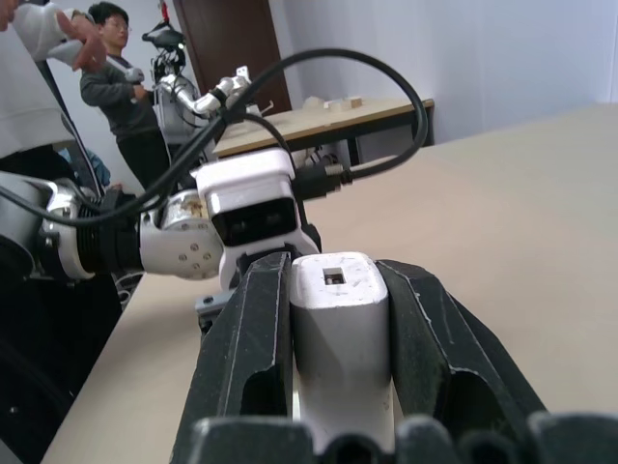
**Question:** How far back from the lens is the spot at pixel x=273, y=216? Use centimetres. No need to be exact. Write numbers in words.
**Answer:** Twenty centimetres.

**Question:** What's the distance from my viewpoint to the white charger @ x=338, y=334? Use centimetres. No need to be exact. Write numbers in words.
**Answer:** Eight centimetres.

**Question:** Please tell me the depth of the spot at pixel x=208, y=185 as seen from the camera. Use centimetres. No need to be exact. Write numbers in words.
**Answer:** Eighteen centimetres.

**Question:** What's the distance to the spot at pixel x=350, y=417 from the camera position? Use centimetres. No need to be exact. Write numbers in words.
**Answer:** Nine centimetres.

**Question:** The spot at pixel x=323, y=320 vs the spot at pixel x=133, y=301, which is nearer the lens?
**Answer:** The spot at pixel x=323, y=320.

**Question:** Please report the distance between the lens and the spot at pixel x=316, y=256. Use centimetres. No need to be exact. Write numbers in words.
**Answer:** Ten centimetres.

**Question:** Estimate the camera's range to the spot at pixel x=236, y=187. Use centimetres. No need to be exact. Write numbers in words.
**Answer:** Nineteen centimetres.

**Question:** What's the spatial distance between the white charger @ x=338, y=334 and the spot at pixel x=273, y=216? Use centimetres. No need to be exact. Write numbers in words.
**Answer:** Thirteen centimetres.

